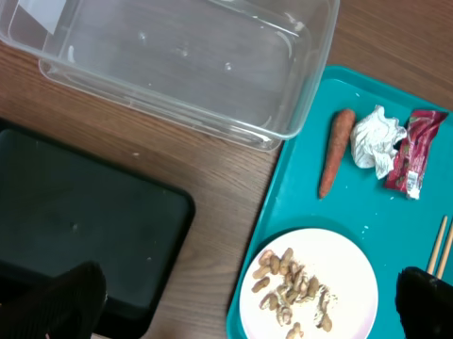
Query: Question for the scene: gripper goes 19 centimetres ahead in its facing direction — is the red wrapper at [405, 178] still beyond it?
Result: Yes
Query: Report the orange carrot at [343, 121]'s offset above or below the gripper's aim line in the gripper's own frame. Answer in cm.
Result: down: 4.9
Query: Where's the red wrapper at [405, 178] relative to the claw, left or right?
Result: right
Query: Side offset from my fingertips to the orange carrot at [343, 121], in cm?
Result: right: 12.3
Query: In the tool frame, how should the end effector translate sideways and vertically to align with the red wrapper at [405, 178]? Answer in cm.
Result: right: 21.2 and down: 12.3
